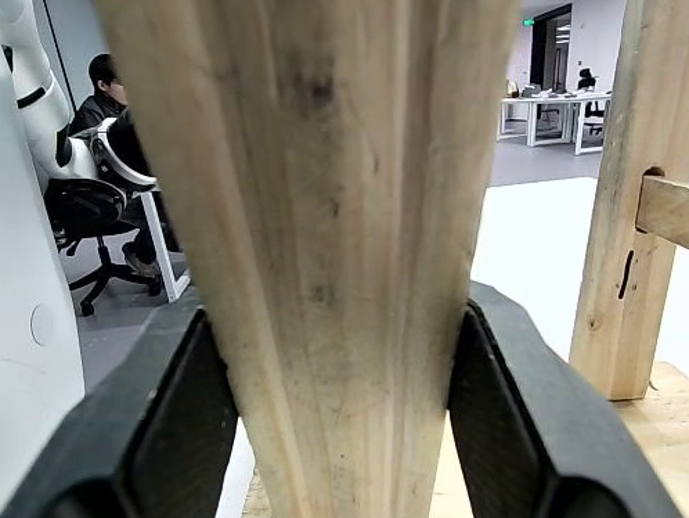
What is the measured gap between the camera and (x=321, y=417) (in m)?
0.079

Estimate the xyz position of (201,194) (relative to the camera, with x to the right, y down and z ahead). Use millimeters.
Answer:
(-20, -9, 57)

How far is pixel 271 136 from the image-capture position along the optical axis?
5.2cm

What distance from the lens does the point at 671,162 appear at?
23.4cm

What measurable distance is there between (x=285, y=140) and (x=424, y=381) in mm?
50

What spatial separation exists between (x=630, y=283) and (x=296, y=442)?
0.241 metres

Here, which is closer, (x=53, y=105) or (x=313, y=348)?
(x=313, y=348)

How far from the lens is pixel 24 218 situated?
19.8 cm

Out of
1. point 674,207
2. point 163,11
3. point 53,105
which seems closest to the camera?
point 163,11

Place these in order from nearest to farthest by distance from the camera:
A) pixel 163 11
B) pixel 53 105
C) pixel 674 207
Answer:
pixel 163 11
pixel 674 207
pixel 53 105

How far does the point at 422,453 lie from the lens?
0.297 ft

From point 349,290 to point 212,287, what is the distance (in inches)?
0.85

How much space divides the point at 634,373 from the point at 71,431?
30.1 cm

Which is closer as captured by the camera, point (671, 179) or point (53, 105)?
point (671, 179)

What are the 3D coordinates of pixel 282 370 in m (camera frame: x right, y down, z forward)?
(-0.011, 0.020, 0.073)

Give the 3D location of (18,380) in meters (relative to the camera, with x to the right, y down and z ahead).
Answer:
(-0.144, 0.054, 0.181)

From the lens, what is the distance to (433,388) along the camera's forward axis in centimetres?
7.9

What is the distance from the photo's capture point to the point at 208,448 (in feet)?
0.233

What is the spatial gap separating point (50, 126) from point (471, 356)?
396 mm

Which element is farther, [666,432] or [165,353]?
[666,432]

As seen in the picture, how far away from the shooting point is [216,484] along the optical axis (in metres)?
0.075

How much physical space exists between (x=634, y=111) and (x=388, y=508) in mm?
236

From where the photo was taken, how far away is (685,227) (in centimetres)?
20.7
